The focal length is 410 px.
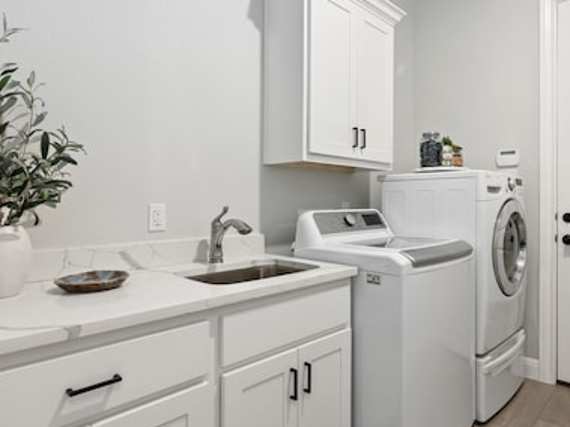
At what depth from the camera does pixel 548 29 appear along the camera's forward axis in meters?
2.24

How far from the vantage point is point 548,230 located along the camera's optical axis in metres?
2.26

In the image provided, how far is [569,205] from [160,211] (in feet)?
7.29

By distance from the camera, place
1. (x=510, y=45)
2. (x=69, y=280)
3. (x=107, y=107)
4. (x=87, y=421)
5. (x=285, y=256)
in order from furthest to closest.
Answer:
1. (x=510, y=45)
2. (x=285, y=256)
3. (x=107, y=107)
4. (x=69, y=280)
5. (x=87, y=421)

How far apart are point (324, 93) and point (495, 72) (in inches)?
55.0

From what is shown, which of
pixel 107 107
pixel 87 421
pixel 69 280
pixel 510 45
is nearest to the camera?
pixel 87 421

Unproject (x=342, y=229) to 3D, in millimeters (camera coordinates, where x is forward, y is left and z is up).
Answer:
(2012, -298, -77)

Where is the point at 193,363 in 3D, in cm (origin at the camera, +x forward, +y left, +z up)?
(115, 24, -40)

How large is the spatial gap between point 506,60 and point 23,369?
2820 millimetres

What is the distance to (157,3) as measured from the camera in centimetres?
168

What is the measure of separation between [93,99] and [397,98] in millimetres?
2030

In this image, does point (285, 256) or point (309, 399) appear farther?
point (285, 256)

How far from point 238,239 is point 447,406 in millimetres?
1152

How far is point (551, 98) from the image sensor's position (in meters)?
2.24

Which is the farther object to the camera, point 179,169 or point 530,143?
point 530,143

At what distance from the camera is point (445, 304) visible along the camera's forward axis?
1.63 m

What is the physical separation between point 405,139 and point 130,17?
199 cm

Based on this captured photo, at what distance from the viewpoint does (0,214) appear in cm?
122

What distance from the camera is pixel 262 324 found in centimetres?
130

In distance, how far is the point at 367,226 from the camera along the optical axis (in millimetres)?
2149

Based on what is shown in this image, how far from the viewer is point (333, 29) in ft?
6.29

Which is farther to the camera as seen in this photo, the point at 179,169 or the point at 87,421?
the point at 179,169

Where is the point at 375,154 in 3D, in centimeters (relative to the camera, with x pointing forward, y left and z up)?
(220, -51, 33)
